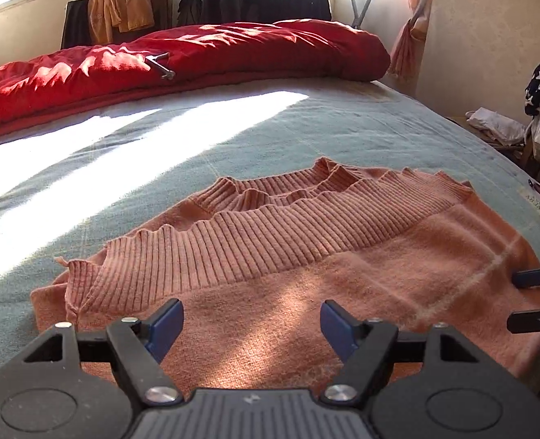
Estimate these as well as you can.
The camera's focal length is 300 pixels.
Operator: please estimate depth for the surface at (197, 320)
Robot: About 18 centimetres from the camera.
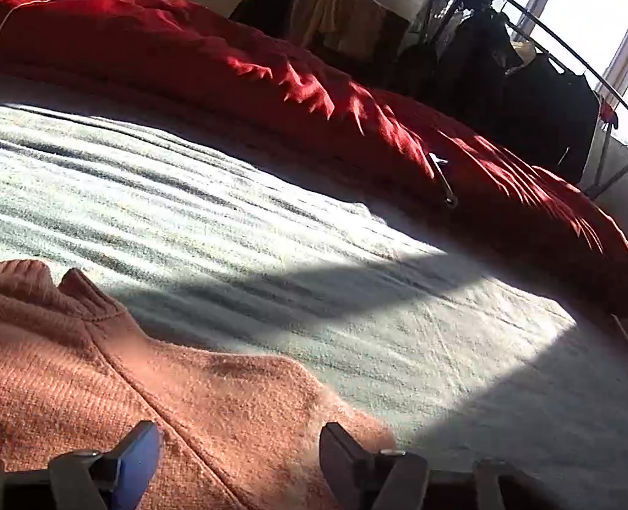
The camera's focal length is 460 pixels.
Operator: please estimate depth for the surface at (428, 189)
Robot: About 79 centimetres from the camera.
